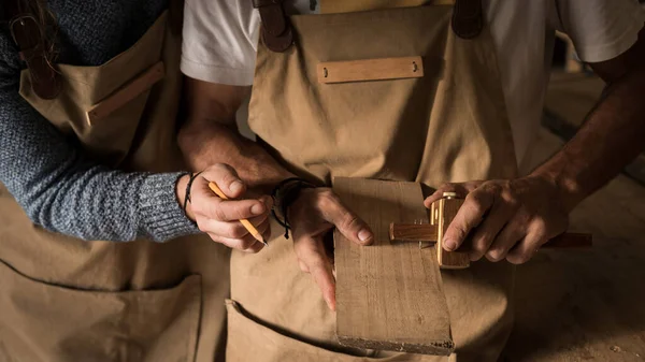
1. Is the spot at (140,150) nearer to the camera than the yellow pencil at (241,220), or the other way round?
the yellow pencil at (241,220)
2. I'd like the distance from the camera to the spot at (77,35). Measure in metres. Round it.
1.19 m
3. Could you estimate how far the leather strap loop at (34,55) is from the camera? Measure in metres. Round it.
1.16 m
